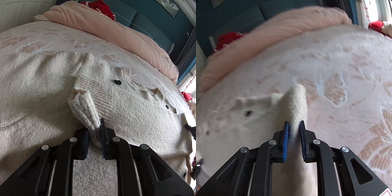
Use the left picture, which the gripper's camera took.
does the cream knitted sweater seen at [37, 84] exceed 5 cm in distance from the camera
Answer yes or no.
Yes.
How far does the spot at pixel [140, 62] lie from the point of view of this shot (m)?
It's roughly 0.547 m from the lens.
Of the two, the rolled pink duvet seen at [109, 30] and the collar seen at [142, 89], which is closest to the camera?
Pretty sure it's the collar.
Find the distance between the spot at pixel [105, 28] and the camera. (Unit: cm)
It's 48.9 cm away.
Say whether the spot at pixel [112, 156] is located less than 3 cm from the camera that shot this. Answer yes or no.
No.
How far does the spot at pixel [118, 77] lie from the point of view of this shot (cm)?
Depth: 21.9 cm.
